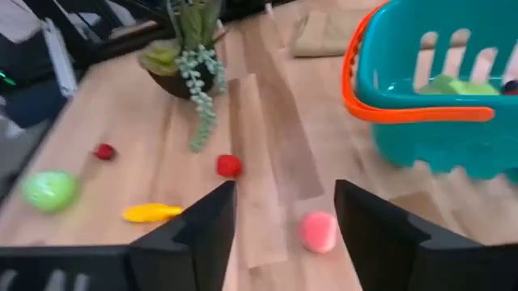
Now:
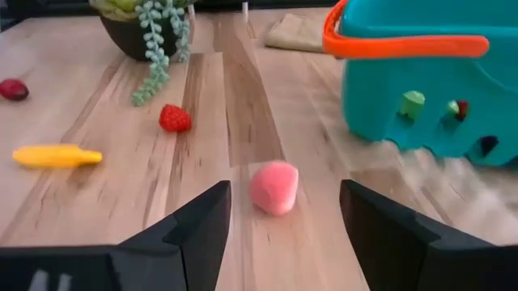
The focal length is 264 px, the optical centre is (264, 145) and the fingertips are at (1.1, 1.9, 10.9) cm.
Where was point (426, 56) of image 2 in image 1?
[438, 121]
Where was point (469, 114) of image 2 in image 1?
[493, 153]
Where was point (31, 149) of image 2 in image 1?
[133, 210]
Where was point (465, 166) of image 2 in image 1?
[502, 184]
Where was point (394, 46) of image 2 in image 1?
[409, 115]
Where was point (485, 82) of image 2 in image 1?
[500, 134]
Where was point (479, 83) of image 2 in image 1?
[495, 135]
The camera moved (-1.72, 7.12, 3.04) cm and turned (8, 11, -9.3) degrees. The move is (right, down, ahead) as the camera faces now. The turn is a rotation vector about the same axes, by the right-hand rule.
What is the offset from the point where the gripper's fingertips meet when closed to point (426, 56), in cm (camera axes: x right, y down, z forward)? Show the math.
Same point in image 1: (438, 121)
Lens distortion: small
Without the rotation = (438, 121) rotated by (-8, -11, 9.3) degrees = (372, 180)
Shift in y = 180 − 56 = 124 px
Pixels from centre = 180 − 145 = 35 px
Depth = (focal length × move down − pixels from centre × move ahead) ÷ shift = (264 × 7.12 − 35 × 3.04) ÷ 124 = (1879.68 − 106.4) ÷ 124 = 1773.28 ÷ 124 = 14.3 cm
Right of the camera = (x − centre x) × depth ÷ focal length = (426 − 264) × 14.3 ÷ 264 = 8.8 cm
Down from the camera = (y − centre y) × depth ÷ focal length = (56 − 145) × 14.3 ÷ 264 = -4.8 cm
From the fingertips = (right, down, depth) − fingertips = (8.8, -4.8, 14.3) − (1.1, 1.9, 10.9) = (7.7, -6.7, 3.4) cm
Would the fingertips close on that exact spot? no
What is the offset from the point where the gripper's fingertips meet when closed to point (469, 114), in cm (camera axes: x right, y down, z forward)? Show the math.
Same point in image 1: (493, 153)
Lens distortion: small
Without the rotation = (493, 153) rotated by (-8, -11, 9.3) degrees = (413, 216)
Shift in y = 216 − 114 = 102 px
Pixels from centre = 216 − 145 = 71 px
Depth = (focal length × move down − pixels from centre × move ahead) ÷ shift = (264 × 7.12 − 71 × 3.04) ÷ 102 = (1879.68 − 215.84) ÷ 102 = 1663.84 ÷ 102 = 16.3 cm
Right of the camera ≈ 12.9 cm
Down from the camera ≈ -1.9 cm
From the fingertips = (right, down, depth) − fingertips = (12.9, -1.9, 16.3) − (1.1, 1.9, 10.9) = (11.8, -3.8, 5.4) cm
Would the fingertips close on that exact spot? no
